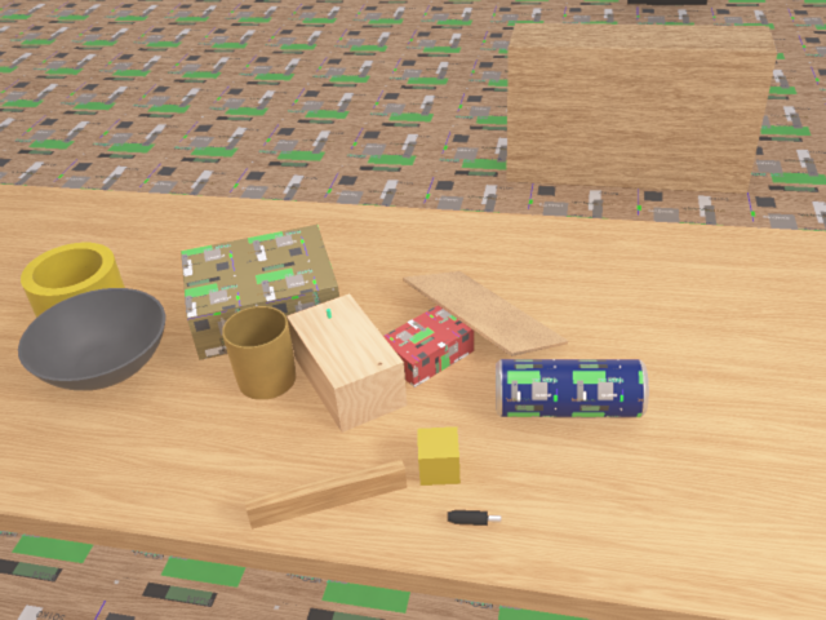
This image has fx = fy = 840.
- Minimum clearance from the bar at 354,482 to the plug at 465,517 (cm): 4.7 centimetres
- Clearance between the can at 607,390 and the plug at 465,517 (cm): 10.1 centimetres
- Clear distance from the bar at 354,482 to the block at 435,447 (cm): 1.2 centimetres
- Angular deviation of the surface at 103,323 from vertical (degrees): 44°
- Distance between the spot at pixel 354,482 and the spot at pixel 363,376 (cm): 10.0 centimetres
